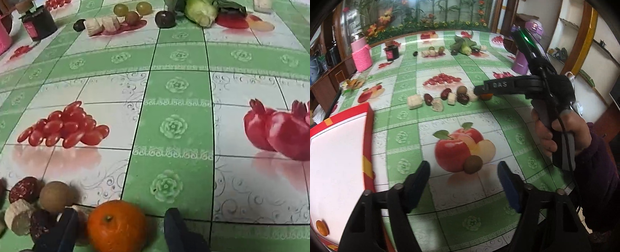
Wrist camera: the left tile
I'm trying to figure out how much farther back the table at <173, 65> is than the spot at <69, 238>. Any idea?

13.8 cm, approximately.

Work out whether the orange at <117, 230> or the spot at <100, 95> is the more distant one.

It would be the spot at <100, 95>.

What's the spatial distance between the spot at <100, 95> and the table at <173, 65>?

7.9 cm

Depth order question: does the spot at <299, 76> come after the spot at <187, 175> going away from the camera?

Yes.

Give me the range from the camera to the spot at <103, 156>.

Depth: 15.9 cm.

